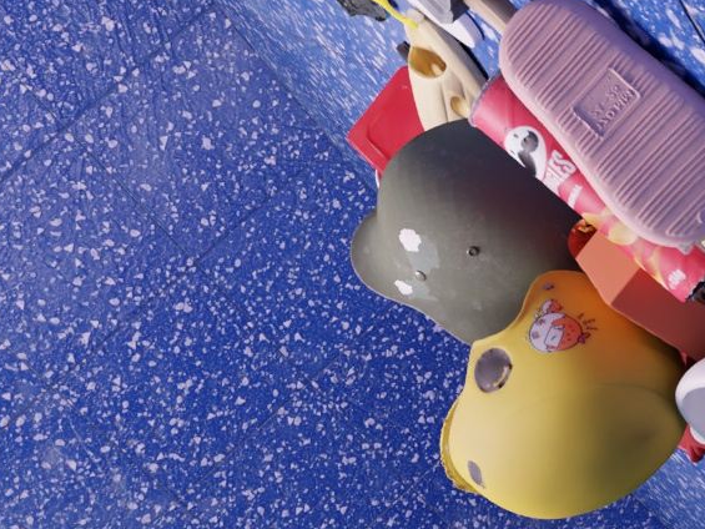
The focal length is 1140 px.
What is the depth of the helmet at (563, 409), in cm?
102.2
